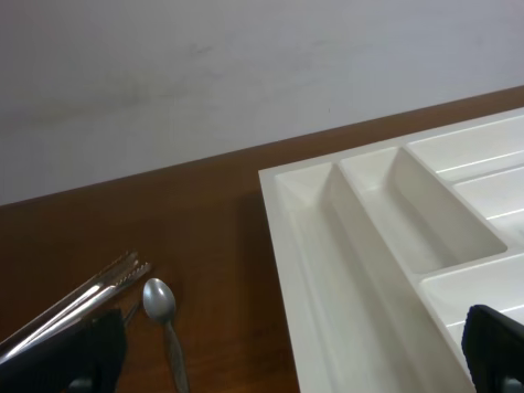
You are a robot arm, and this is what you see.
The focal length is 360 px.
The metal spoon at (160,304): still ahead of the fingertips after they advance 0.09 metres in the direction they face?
yes
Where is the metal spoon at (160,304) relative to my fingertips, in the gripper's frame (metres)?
left by 0.122 metres / down by 0.154 metres / forward by 0.177 metres
